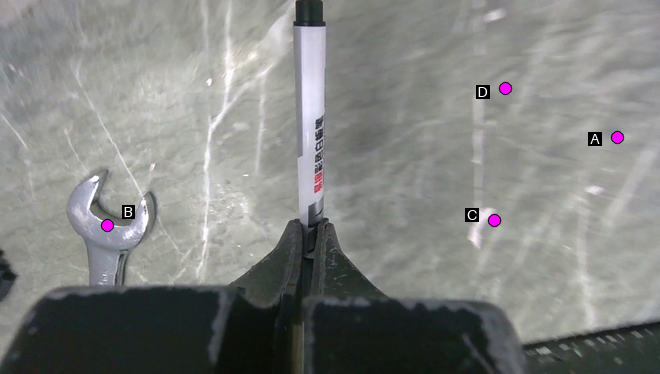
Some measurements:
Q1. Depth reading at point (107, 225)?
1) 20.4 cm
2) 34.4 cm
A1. 1)

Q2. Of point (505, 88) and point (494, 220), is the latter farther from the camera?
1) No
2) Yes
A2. 2)

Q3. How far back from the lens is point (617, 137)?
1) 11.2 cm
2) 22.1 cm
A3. 2)

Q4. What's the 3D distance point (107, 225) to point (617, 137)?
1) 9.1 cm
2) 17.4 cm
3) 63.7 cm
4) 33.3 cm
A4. 4)

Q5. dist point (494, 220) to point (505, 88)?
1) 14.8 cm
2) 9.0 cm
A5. 2)

